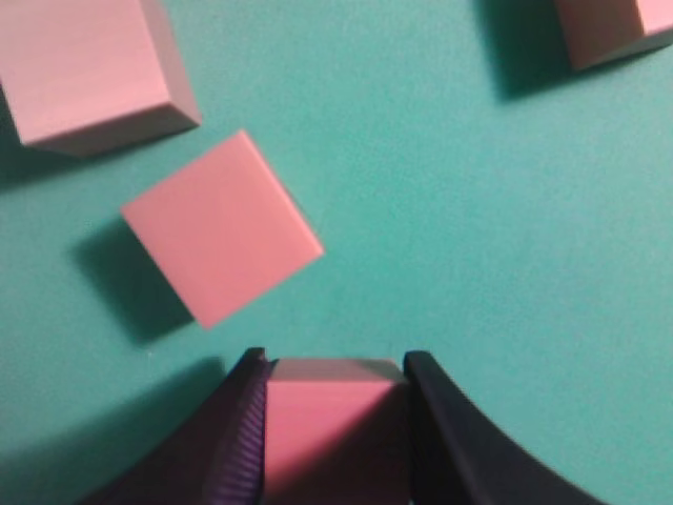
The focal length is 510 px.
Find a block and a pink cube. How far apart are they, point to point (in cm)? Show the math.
Block: at (221, 226), depth: about 10.3 cm
Pink cube: at (606, 31), depth: about 11.9 cm
Offset across the image: about 9.6 cm
Depth offset = 11.9 - 10.3 = 1.6 cm
Distance = sqrt(offset across the image^2 + depth offset^2) = sqrt(9.6^2 + 1.6^2) = 9.7 cm
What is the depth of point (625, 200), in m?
0.138
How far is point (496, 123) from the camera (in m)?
0.135
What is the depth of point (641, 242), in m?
0.139
